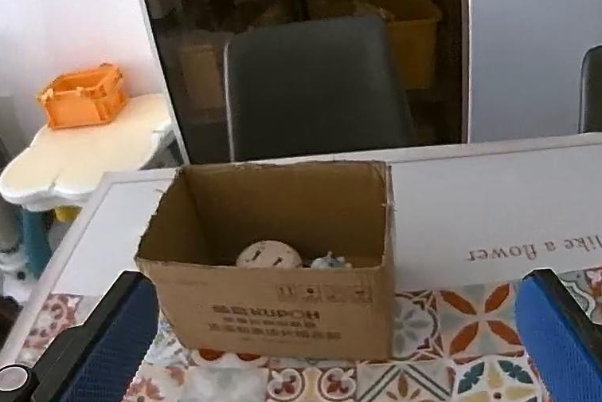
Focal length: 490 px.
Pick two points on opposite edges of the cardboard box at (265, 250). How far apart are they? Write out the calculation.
Actual span ≈ 20.2 cm
Edges: (265, 165), (265, 356)
Span in pixels = 356 − 165 = 191 px
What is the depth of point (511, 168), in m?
0.713
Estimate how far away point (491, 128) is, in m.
1.260
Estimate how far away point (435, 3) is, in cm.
135.0
